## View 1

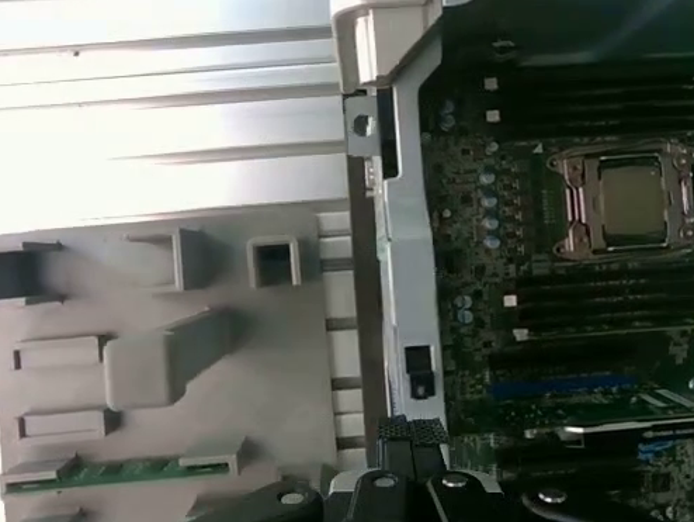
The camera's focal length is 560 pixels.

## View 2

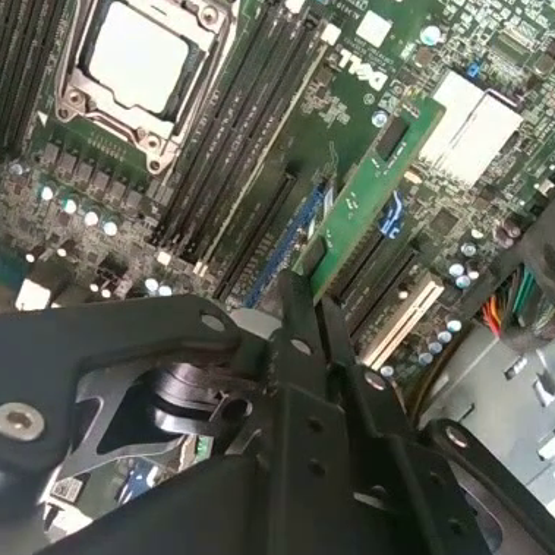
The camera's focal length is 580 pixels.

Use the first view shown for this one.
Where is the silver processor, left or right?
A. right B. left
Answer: A
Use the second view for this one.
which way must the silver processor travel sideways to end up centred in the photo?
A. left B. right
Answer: B
